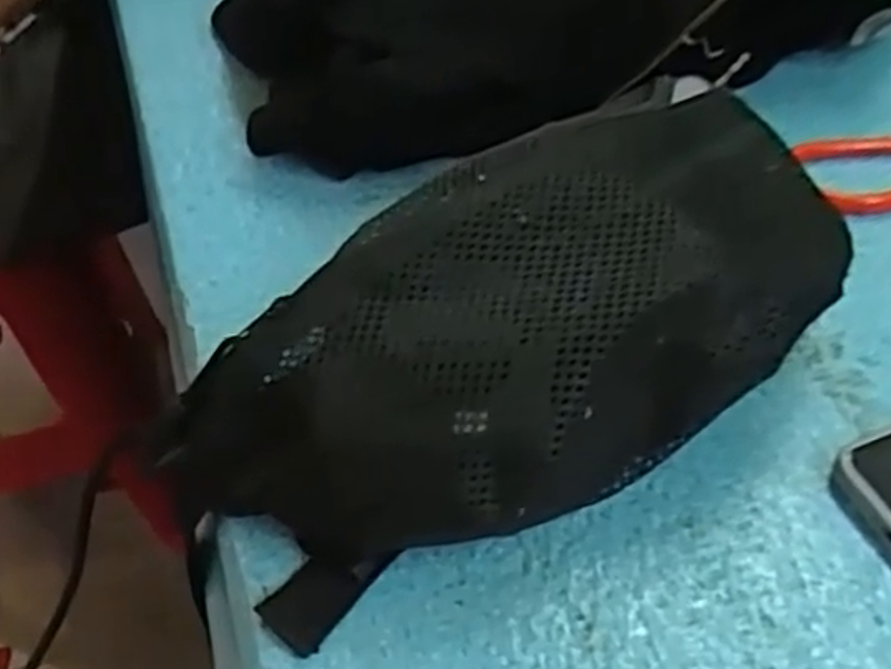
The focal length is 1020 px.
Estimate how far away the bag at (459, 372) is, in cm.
35.9
